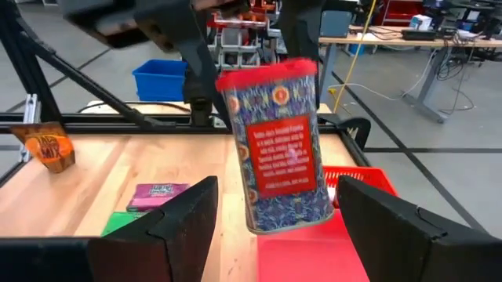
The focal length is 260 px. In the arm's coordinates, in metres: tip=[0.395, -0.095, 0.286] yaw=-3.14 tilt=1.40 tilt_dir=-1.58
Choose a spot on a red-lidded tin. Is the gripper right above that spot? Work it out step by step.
Red-lidded tin: at (281, 145)
Going straight down, the gripper lands at: (271, 221)
Gap right in the image ≈ 0.003 m
Gap up in the image ≈ 0.016 m
Image right, in the arm's axes = (cos(yaw), sin(yaw)) = (cos(-3.14), sin(-3.14)) = (-1.000, -0.002)
Image up, in the arm's axes = (-sin(yaw), cos(yaw)) = (0.002, -1.000)
Move = gap right * image right + gap up * image up = 0.003 * (-1.000, -0.002) + 0.016 * (0.002, -1.000) = (-0.003, -0.016) m
New position = tip + move = (0.395, -0.095) + (-0.003, -0.016) = (0.392, -0.111) m
Length of the move = sqrt((-0.003)^2 + (-0.016)^2) = 0.016 m
Lined up (within 0.02 m)? 0.016 < 0.02, so yes
